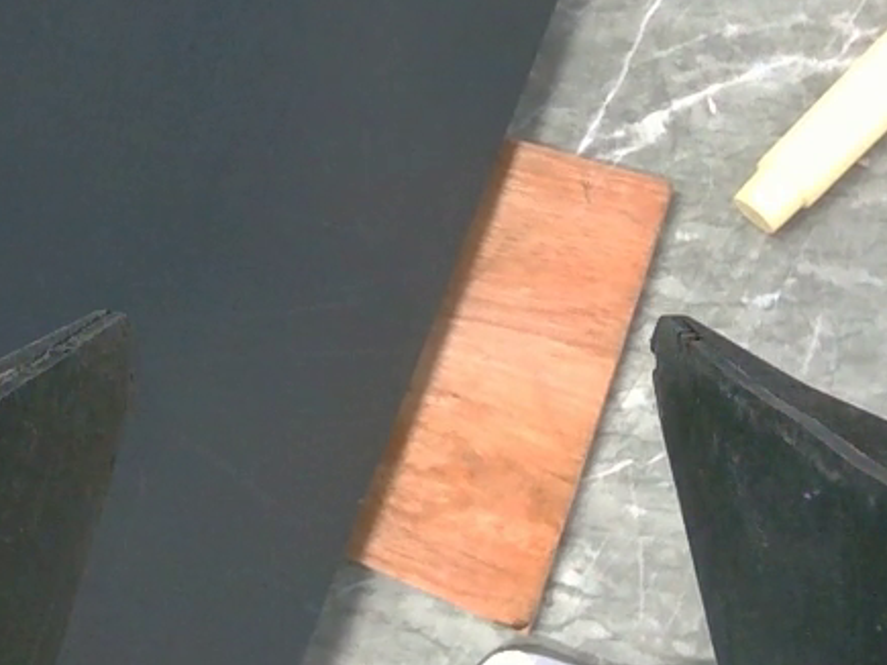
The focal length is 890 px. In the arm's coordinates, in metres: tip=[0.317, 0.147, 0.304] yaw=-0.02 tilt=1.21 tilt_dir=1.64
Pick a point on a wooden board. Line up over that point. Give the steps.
Wooden board: pixel (474, 486)
Going straight down, the gripper lands at: (545, 450)
Gap right in the image ≈ -0.034 m
Gap up in the image ≈ -0.016 m
Image right, in the arm's axes = (cos(yaw), sin(yaw)) = (cos(-0.02), sin(-0.02)) = (1.000, -0.020)
Image up, in the arm's axes = (-sin(yaw), cos(yaw)) = (0.020, 1.000)
Move = gap right * image right + gap up * image up = -0.034 * (1.000, -0.020) + (-0.016) * (0.020, 1.000) = (-0.034, -0.015) m
Target = tip + move = (0.317, 0.147) + (-0.034, -0.015) = (0.283, 0.132) m
Distance to move = sqrt((-0.034)^2 + (-0.015)^2) = 0.037 m
Lined up before the move (within 0.02 m)? 0.037 >= 0.02, so no
